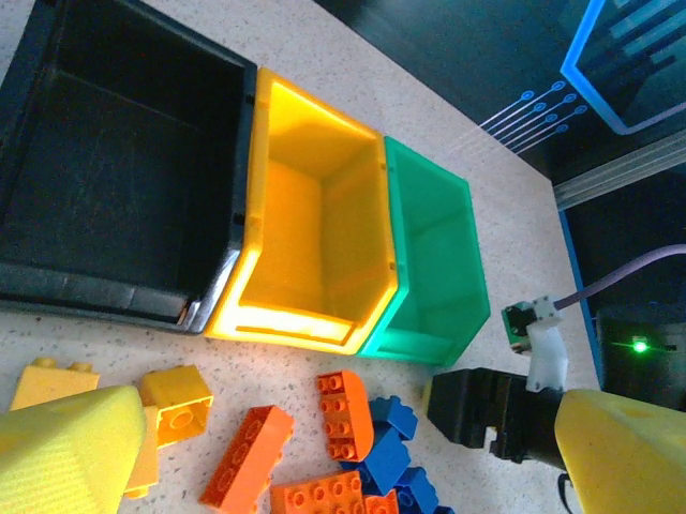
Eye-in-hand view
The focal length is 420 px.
In the camera's view, which way would the yellow brick seen at (177, 397) need to slide to line up with the orange brick seen at (343, 412): right or left?
right
If the orange brick seen at (343, 412) tows the yellow brick seen at (177, 397) behind it, which way is the pair heading in the image, left or right?
right
